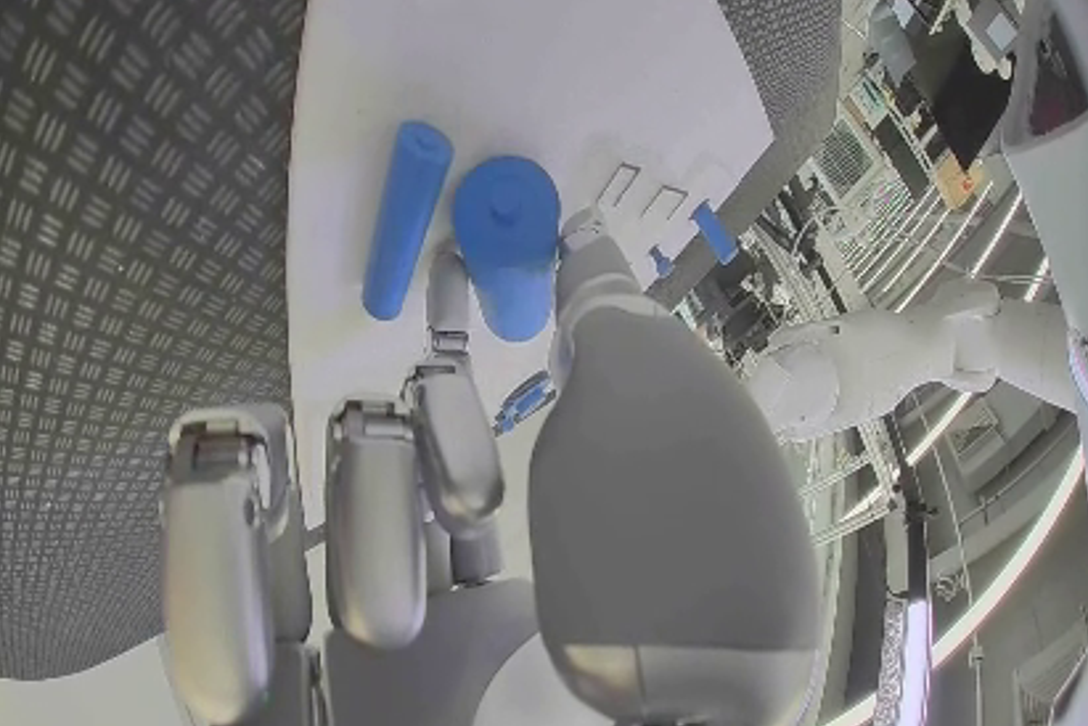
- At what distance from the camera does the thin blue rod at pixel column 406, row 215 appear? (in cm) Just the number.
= 8.5
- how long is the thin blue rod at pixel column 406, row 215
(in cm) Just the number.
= 5.0
